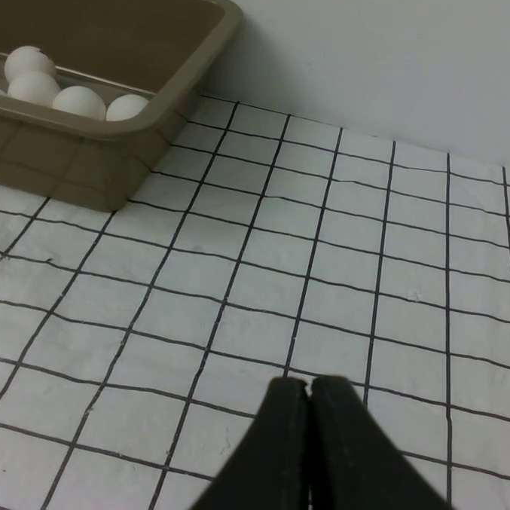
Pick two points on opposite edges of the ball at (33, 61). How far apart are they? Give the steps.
Real size ~ 3.6 cm
Edge pixels: (5, 65), (50, 59)
Size in the image = sqrt((50 - 5)**2 + (65 - 59)**2) = 45 px
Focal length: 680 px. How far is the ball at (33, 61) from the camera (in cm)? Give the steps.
Depth = focal length * real size / size in the image = 680 * 3.6 / 45 = 54.4 cm
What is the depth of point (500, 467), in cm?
37.1
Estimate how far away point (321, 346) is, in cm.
41.6
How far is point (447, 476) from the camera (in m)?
0.36
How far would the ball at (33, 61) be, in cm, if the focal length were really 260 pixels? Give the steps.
Depth = focal length * real size / size in the image = 260 * 3.6 / 45 = 20.8 cm
